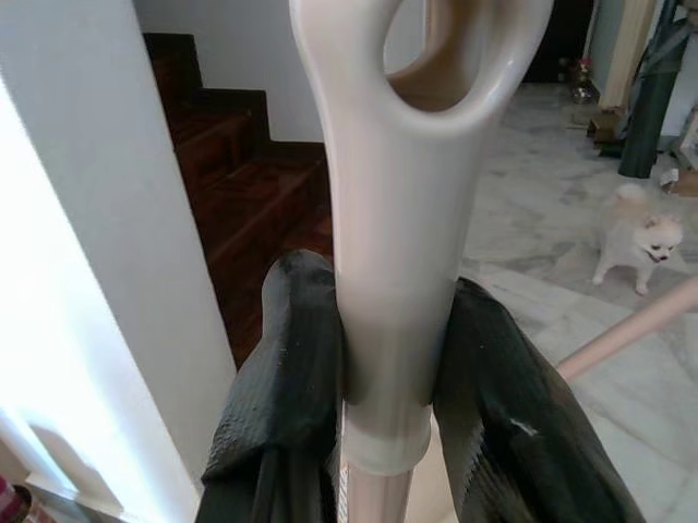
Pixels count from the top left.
Camera distance of pixel (62, 96)?
13.8 inches
Tell me how far into the scene pixel (620, 341) sits, measured from the camera.
13.4 inches
What's the range from the camera to pixel (170, 277)?
19.6 inches
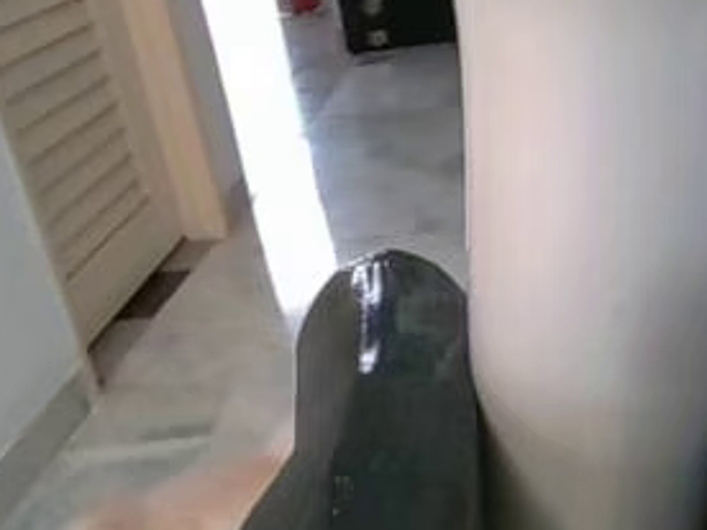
Camera distance of pixel (677, 344)?
2.7 inches
Tell me how far into the scene pixel (567, 277) sits, measured from the camera.
2.6 inches
What's the range from the camera to pixel (659, 203)?
2.5 inches
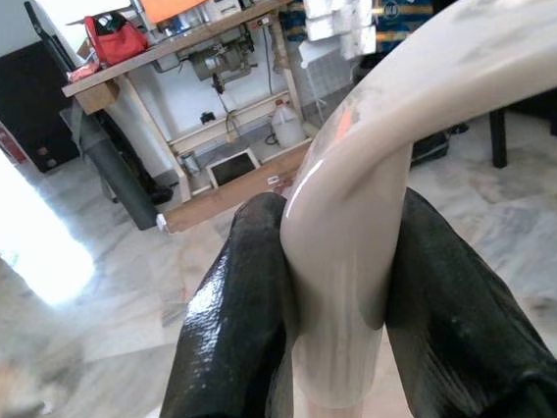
Camera distance of pixel (93, 381)?
44.6 inches
Tell me how far into the scene pixel (472, 235) sits, measured from the camera.
41.9 inches
What's the range from the camera to pixel (326, 408)?
4.1 inches
